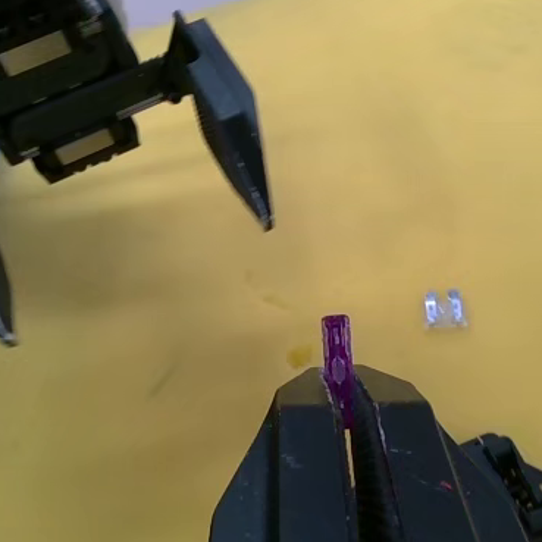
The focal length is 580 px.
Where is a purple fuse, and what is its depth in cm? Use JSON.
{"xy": [337, 354], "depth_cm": 10.0}
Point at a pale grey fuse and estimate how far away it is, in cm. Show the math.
Pixel: (445, 309)
Edge pixels: (425, 307), (464, 307)
Span in the image = 464 - 425 = 39 px
Physical span ≈ 1.7 cm
Depth = focal length · physical span / span in the image = 580 · 1.7 / 39 = 25.3 cm
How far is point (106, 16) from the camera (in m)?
0.177
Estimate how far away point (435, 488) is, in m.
0.066
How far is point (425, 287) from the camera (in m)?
0.264
